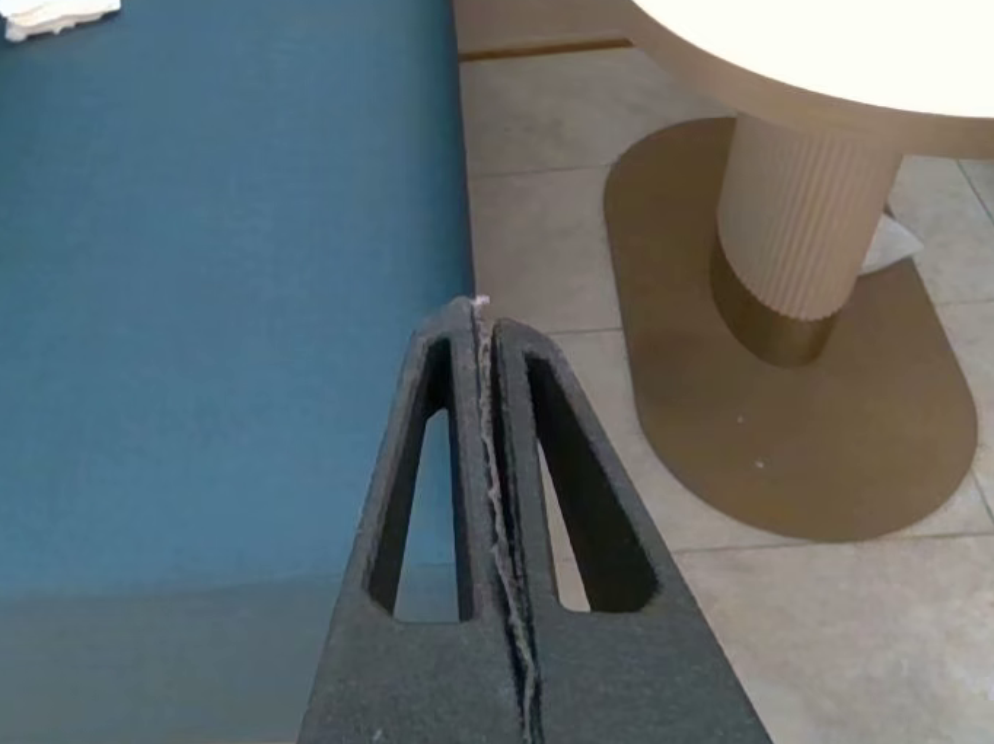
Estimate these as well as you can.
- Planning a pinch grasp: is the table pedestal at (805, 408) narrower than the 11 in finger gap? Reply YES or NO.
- NO
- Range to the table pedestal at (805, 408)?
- 1.154 m
